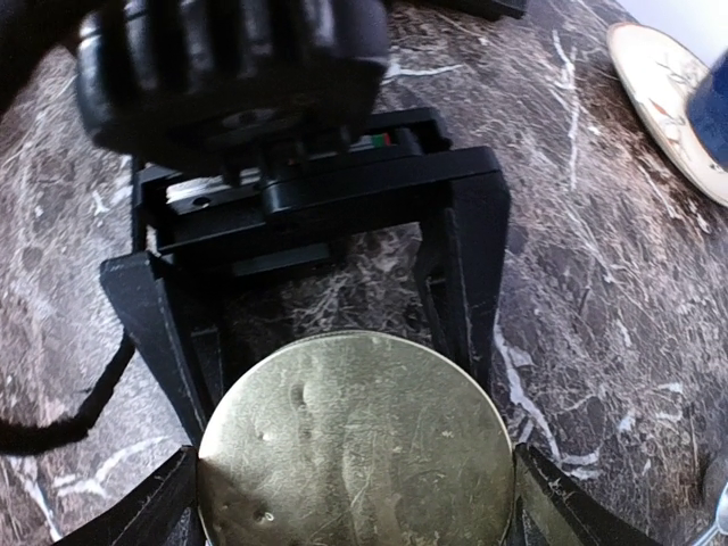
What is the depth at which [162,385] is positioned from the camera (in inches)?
4.00

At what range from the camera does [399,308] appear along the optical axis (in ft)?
0.554

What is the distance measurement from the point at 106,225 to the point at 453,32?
0.256 meters

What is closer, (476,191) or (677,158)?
(476,191)

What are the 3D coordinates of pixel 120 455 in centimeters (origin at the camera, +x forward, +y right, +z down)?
(13.8, -10.3, 8.0)

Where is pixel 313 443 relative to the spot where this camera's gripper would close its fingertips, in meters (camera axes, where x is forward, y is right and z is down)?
(-0.006, -0.010, -0.011)

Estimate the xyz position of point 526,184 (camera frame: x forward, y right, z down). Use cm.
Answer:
(19.6, 9.5, -4.9)

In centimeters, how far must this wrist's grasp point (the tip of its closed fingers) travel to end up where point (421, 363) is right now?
3.4

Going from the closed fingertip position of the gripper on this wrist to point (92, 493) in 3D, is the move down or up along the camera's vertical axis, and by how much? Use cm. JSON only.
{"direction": "down", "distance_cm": 4.8}

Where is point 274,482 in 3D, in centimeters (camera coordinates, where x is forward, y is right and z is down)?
(8.4, -1.9, 5.0)

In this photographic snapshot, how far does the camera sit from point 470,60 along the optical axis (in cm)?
22.7

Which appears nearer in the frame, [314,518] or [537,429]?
[314,518]

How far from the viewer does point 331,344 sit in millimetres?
95

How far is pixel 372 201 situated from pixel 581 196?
156mm

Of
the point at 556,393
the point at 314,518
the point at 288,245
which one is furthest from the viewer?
the point at 556,393

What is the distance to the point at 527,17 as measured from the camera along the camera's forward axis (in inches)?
10.05

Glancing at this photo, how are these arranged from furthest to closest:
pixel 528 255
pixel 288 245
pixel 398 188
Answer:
1. pixel 528 255
2. pixel 288 245
3. pixel 398 188

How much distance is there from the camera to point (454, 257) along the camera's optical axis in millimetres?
106

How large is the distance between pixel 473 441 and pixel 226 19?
96mm

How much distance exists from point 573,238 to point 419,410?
15.1 cm

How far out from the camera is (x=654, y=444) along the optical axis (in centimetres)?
15.2

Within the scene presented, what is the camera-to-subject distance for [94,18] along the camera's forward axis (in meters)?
0.026

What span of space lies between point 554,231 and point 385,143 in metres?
0.125

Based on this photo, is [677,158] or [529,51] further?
[529,51]

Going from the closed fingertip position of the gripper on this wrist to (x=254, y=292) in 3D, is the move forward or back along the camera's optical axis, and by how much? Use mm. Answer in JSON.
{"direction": "forward", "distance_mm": 74}

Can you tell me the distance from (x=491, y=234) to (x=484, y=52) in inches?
7.73

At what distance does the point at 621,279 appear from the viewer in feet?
0.595
